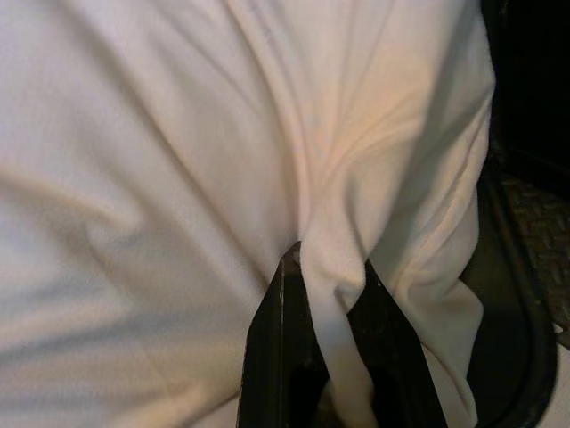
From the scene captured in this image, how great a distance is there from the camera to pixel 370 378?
0.206 ft

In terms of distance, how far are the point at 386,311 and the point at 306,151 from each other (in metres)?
0.052

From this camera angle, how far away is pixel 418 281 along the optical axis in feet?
0.382

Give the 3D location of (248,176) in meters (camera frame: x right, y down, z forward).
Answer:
(-0.010, -0.009, 0.101)

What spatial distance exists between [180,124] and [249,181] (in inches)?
0.94

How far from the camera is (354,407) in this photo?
0.062 metres

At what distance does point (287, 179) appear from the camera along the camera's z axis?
0.103 m

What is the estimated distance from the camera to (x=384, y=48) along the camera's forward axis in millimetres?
96

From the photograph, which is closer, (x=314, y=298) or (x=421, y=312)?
(x=314, y=298)

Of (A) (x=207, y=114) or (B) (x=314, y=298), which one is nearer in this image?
(B) (x=314, y=298)

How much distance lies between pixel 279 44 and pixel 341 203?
6.2 cm

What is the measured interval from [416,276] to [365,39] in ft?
0.239

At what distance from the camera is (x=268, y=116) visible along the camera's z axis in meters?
0.107

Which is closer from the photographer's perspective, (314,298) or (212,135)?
(314,298)

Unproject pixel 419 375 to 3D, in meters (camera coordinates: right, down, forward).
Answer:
(0.023, 0.028, 0.061)

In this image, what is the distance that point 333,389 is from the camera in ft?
0.204

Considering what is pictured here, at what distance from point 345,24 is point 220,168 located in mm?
54

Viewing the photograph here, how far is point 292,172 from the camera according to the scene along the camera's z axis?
104 mm

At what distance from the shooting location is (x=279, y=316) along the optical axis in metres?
0.067

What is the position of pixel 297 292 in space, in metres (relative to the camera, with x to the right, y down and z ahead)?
(0.002, 0.016, 0.070)

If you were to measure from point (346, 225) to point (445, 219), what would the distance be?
0.207 ft
